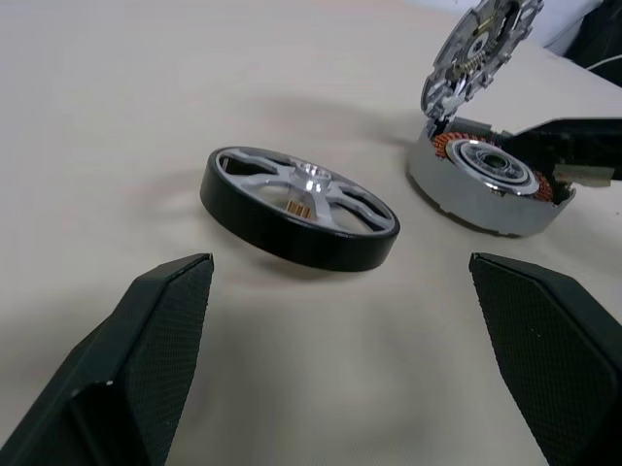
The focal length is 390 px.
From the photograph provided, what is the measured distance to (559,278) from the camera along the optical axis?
0.075 meters

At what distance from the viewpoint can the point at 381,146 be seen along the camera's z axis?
0.895ft

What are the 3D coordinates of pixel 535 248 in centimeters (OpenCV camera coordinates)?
(12.7, 0.7, 21.9)

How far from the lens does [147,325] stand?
6.4 centimetres

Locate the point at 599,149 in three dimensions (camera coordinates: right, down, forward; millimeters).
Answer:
(130, -39, 173)

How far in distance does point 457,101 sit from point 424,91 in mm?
43

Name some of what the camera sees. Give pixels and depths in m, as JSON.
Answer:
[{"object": "spoked rotor", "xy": [298, 207], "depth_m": 0.146}]

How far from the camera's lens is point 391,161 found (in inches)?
10.25

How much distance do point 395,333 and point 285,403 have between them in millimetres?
51

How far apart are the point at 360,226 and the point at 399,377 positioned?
62mm

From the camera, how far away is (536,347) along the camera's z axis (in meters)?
0.073

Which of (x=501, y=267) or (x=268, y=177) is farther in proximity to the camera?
(x=268, y=177)

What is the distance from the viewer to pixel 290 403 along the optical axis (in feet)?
0.368

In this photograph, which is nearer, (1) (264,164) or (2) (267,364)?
(2) (267,364)

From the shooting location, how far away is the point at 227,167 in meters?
0.162

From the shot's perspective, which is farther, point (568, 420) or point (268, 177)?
point (268, 177)

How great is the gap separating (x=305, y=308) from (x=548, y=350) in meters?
0.087

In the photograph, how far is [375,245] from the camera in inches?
5.59
